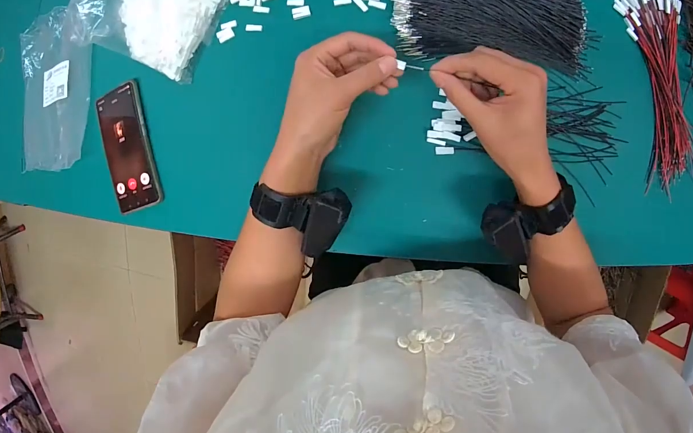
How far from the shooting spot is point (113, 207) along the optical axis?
394 mm

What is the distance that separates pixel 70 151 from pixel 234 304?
1.072ft

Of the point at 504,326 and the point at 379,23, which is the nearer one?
the point at 504,326

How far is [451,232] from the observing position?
15.00 inches

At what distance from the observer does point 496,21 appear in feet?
1.003

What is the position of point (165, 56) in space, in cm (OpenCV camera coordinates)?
(-20.6, -17.9, 33.3)

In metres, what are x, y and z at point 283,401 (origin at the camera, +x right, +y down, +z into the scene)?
(-0.045, 0.135, 0.229)

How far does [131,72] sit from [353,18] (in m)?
0.290

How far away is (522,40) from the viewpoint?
31.2 centimetres

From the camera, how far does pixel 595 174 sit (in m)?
0.337

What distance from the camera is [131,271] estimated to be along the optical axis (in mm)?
1248

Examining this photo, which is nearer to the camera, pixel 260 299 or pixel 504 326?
pixel 504 326

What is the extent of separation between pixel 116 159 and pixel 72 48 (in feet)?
0.703

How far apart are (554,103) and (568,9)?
11.3 centimetres

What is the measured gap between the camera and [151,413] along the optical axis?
0.676ft

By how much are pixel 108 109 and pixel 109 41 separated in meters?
0.092

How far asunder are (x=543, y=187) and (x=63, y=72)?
63.0cm

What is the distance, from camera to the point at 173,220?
0.398m

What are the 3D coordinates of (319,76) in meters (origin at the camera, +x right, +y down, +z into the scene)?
(-0.022, -0.115, 0.274)

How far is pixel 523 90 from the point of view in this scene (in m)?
0.220
